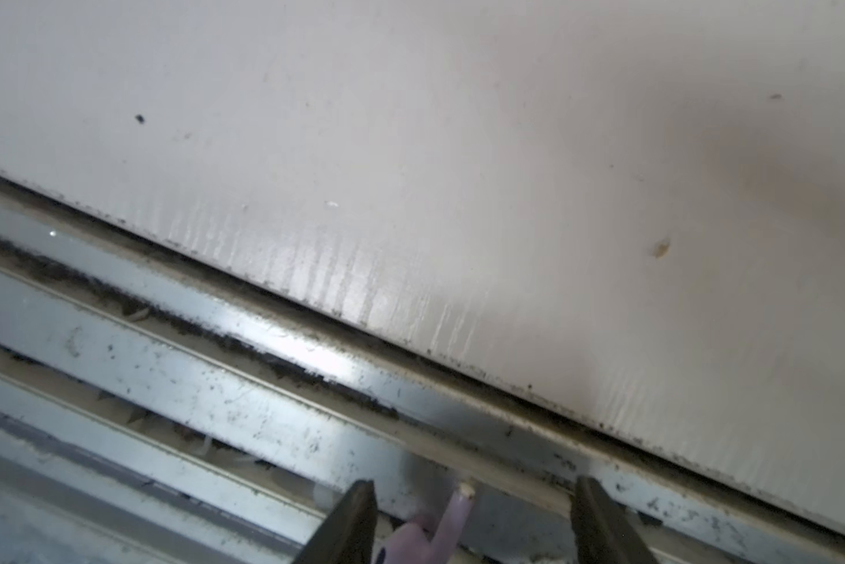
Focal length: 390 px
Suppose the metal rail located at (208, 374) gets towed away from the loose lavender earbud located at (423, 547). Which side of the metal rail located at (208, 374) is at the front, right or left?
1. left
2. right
1

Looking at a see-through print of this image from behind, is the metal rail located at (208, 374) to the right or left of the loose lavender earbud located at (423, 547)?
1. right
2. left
1

